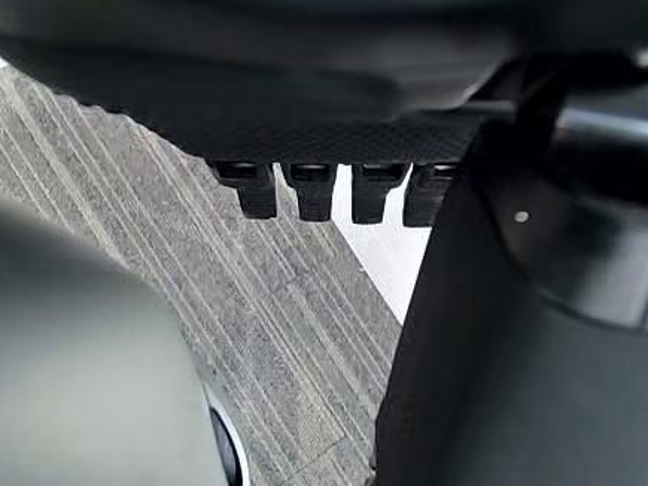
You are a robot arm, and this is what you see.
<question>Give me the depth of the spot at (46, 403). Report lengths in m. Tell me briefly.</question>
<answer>The spot at (46, 403) has a depth from the camera of 0.075 m.</answer>
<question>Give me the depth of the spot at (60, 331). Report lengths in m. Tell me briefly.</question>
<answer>The spot at (60, 331) has a depth from the camera of 0.102 m.</answer>
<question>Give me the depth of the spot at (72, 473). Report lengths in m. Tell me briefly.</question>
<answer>The spot at (72, 473) has a depth from the camera of 0.069 m.</answer>
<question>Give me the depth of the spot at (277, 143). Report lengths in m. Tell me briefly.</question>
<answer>The spot at (277, 143) has a depth from the camera of 0.080 m.</answer>
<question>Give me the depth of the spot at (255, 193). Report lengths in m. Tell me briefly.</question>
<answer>The spot at (255, 193) has a depth from the camera of 0.126 m.</answer>
